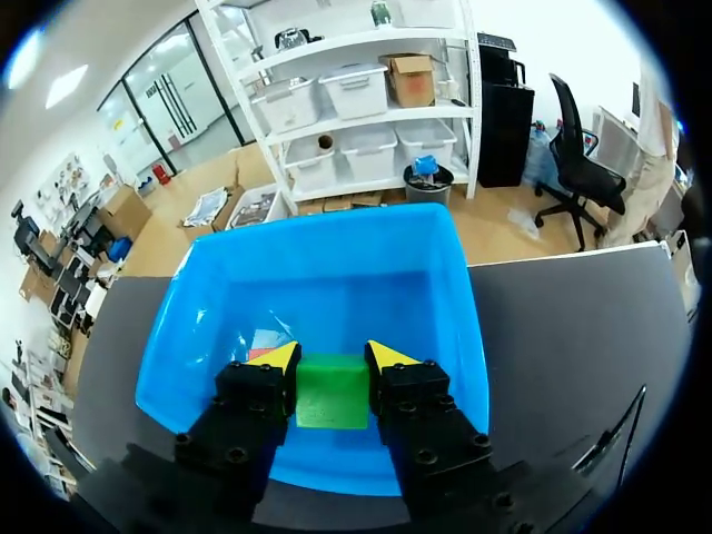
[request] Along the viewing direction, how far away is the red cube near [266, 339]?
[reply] 0.190 meters
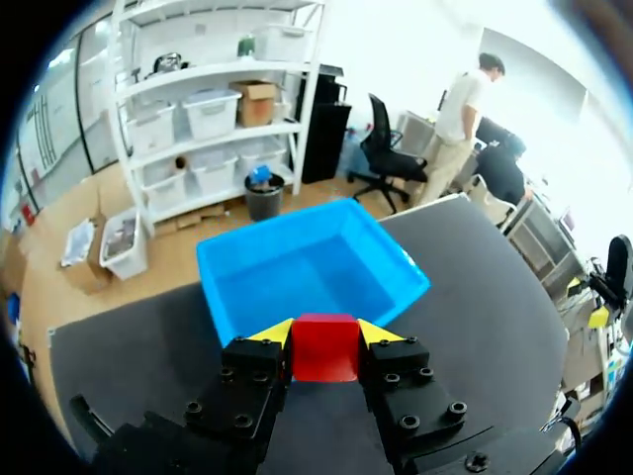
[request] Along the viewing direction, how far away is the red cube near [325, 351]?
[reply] 0.091 meters
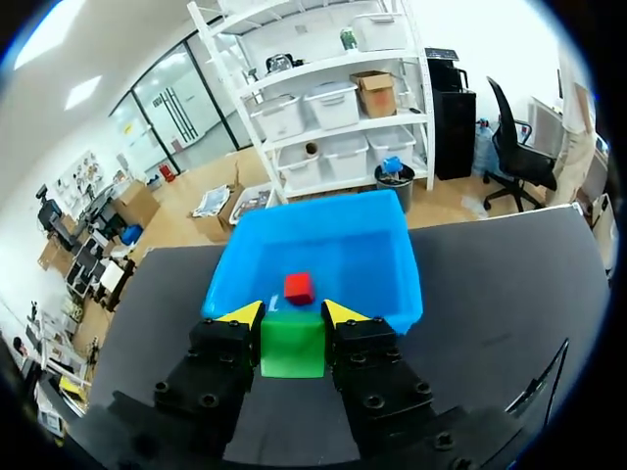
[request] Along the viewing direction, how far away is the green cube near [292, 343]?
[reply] 0.090 meters
